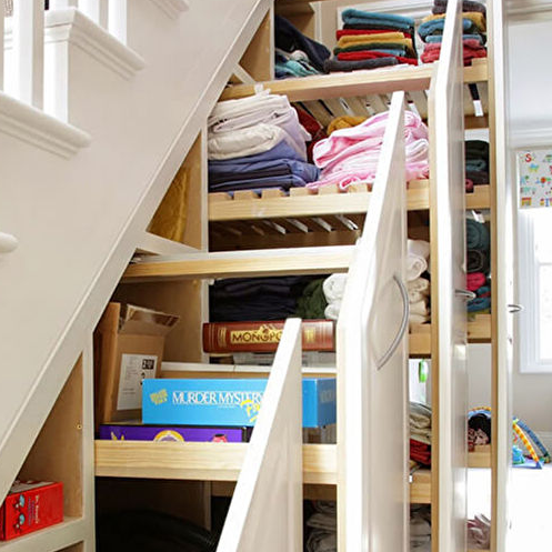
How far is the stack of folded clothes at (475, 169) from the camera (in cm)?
243.9
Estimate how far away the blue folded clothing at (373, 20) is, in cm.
245.9
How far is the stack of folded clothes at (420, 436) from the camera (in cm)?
213.7
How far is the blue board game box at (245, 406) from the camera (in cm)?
142.9
